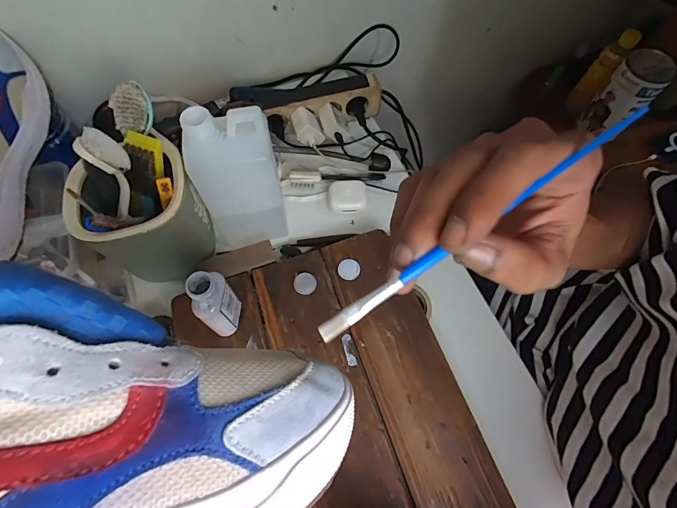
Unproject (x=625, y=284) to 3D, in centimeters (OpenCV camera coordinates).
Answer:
(27.7, 2.9, 37.1)

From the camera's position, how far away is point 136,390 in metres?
0.135

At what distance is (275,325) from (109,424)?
0.308 metres

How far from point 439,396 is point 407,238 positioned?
0.302m

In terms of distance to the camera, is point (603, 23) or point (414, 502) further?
point (603, 23)

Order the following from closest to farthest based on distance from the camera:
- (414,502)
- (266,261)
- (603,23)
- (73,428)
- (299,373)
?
(73,428) → (299,373) → (414,502) → (266,261) → (603,23)

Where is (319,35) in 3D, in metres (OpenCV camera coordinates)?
(-0.033, -0.360, 0.607)

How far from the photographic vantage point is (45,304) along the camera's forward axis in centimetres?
13.2

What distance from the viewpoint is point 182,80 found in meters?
0.579

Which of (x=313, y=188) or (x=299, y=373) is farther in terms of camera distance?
(x=313, y=188)

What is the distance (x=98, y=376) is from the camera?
0.130m

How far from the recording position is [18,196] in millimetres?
396

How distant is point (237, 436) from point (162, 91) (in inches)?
23.40

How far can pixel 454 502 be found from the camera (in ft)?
1.219

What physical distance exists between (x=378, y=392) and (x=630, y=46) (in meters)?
0.792

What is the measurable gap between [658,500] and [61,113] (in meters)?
0.756

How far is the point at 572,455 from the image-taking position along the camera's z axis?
36.4 cm

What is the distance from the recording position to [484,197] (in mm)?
147

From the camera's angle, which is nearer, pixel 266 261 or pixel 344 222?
pixel 266 261

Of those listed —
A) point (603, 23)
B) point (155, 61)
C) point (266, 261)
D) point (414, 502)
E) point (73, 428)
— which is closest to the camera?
point (73, 428)

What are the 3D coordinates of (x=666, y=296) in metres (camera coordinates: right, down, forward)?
(0.267, 0.034, 0.314)

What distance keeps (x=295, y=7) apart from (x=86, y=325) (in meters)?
0.576

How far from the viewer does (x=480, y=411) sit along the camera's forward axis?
1.563 feet
